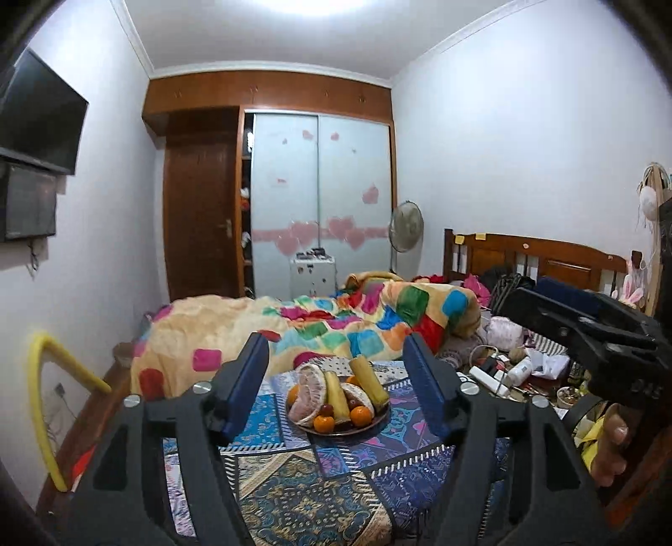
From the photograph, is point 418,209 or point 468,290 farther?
point 418,209

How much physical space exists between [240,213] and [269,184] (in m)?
0.367

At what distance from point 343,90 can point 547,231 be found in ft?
7.350

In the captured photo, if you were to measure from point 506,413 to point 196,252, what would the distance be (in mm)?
2935

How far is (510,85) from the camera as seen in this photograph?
1.007m

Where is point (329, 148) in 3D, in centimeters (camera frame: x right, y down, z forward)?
(-7.3, -114.9, 225.0)

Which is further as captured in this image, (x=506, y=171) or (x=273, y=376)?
(x=506, y=171)

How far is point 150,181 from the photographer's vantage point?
6.811 feet

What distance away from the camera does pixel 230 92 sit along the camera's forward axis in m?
1.816

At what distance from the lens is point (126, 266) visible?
1603 millimetres

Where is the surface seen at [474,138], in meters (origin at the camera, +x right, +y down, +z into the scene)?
(0.958, -0.916, 1.439)

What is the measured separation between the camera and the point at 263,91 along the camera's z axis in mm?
1914

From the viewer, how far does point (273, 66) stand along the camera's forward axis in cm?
185.9

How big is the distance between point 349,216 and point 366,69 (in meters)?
1.593

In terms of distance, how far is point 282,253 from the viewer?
7.443ft

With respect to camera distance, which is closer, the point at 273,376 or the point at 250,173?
the point at 273,376

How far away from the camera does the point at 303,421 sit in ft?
1.202

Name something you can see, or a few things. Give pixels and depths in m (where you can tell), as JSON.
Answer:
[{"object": "fruit plate", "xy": [343, 431], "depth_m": 0.361}, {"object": "bed", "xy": [293, 495]}]
